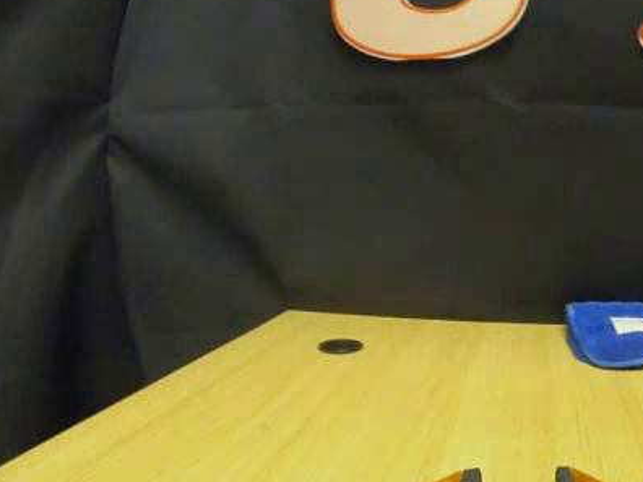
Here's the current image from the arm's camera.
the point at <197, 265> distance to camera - 30.6in
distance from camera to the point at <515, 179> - 24.5in
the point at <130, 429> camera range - 16.1in
